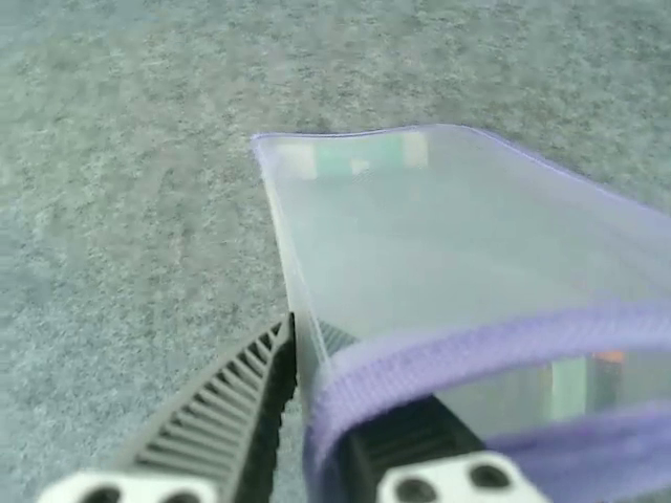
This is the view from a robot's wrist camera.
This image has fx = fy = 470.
[request] As seen in the photo, which lies farther from the camera: the surface at (329,308) or the surface at (216,257)?
[reply] surface at (216,257)
[request] The surface at (309,90) is how far from the surface at (102,73) in millimeters? Leave out the unit.
[reply] 130
[request] So how far is the surface at (216,257) from the surface at (226,137) in millimeters? Leave out the unit.
[reply] 74
[request] How far is it from the surface at (277,178) over to the surface at (329,308) in millimeters? Leave out the unit.
[reply] 96
[request] distance camera the surface at (102,73)
In millimeters, please. Leave out the unit.
[reply] 296
[request] Report the depth value at the surface at (46,149). In millimeters, please. Leave out the unit.
[reply] 286
[request] What's the depth to the surface at (277,178) in millimeters? Leave out the unit.
[reply] 276
[request] Along the viewing direction, how far away is the surface at (309,90) in millimeters? Leave out the unit.
[reply] 292
